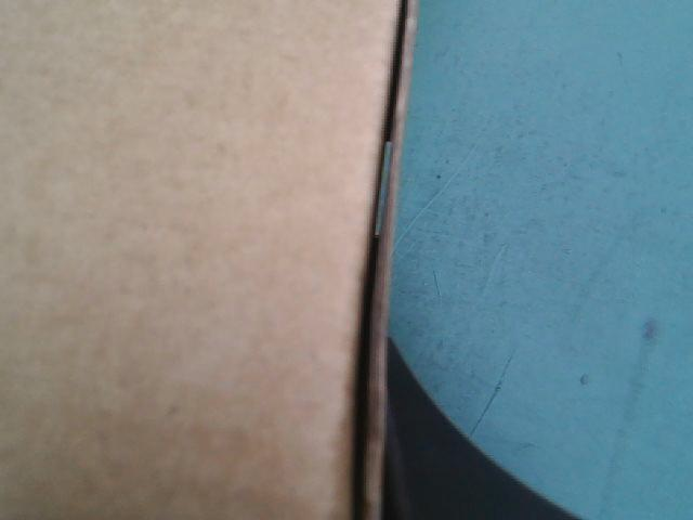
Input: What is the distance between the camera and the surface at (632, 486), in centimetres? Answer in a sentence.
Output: In camera coordinates, the surface at (632, 486) has a depth of 22.3 centimetres.
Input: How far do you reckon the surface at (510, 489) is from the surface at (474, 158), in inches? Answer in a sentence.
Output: The real-world distance between the surface at (510, 489) and the surface at (474, 158) is approximately 9.0 inches.
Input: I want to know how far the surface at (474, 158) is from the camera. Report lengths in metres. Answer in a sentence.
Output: From the viewpoint of this photo, the surface at (474, 158) is 0.277 metres away.
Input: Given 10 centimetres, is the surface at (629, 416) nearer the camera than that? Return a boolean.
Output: False
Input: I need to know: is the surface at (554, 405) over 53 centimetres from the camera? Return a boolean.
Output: False
